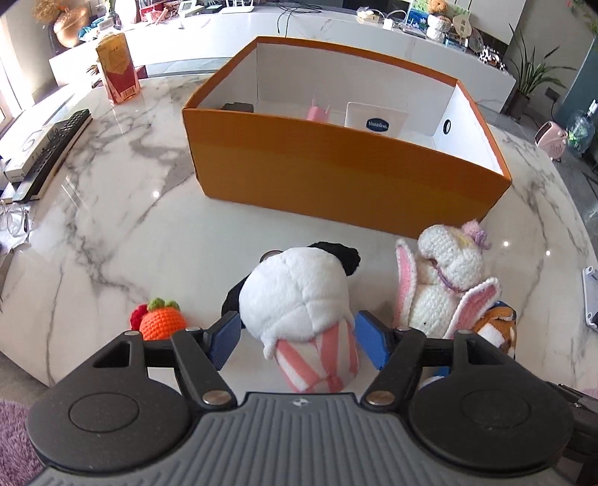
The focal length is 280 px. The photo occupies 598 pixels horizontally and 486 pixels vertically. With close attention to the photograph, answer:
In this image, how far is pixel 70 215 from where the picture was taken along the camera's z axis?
270 millimetres

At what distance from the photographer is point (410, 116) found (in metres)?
0.368

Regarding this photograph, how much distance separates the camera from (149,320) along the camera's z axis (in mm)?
185

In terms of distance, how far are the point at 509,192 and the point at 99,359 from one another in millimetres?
524

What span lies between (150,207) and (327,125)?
0.218m

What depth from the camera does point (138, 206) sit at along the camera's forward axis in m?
0.284

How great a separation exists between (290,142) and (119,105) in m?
0.436

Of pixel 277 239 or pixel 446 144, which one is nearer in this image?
pixel 277 239

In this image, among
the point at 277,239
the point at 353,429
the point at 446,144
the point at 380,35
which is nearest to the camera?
the point at 353,429

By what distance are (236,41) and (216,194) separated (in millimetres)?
1592

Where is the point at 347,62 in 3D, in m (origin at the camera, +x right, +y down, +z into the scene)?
(0.064, -0.257, 0.315)

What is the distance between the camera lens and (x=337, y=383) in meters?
0.123

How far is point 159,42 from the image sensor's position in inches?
49.67

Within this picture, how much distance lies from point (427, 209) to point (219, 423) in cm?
25.0

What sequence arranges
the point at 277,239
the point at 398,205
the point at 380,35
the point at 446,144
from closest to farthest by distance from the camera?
the point at 398,205 < the point at 277,239 < the point at 446,144 < the point at 380,35

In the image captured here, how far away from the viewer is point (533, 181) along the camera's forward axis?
0.392 m

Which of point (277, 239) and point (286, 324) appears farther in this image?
point (277, 239)

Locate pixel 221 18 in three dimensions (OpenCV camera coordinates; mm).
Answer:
(-457, -1351, 1157)

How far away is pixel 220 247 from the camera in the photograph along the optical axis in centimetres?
26.7

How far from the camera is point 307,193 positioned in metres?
0.261

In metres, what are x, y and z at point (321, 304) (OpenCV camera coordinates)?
(0.010, 0.025, 0.127)

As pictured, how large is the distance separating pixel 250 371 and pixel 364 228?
183 millimetres

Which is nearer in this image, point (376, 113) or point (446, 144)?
point (376, 113)
